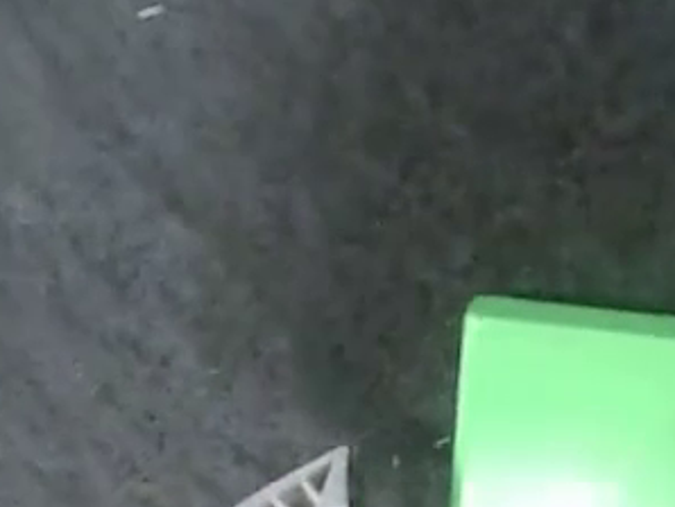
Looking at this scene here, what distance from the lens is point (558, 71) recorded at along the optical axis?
0.101m

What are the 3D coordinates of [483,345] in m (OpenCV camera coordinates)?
(0.016, 0.010, 0.108)

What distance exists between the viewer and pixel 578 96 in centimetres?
10.1

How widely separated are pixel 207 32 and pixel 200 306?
0.032m

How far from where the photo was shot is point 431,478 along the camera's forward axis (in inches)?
4.72

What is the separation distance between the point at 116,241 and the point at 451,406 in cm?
4.5

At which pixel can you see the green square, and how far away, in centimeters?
(624,469), 10.6 centimeters

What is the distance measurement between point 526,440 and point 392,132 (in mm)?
36

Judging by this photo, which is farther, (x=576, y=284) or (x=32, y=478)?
(x=32, y=478)

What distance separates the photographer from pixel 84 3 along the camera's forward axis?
4.71 inches

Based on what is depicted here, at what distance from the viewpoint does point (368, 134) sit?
11.0cm

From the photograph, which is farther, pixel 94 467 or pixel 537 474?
pixel 94 467

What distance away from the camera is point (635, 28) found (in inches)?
3.84

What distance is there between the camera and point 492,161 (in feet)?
0.346

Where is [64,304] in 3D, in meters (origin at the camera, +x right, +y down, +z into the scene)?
(-0.034, 0.007, 0.131)

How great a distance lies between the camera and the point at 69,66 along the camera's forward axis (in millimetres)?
122

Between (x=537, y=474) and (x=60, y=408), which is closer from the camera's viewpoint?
(x=537, y=474)
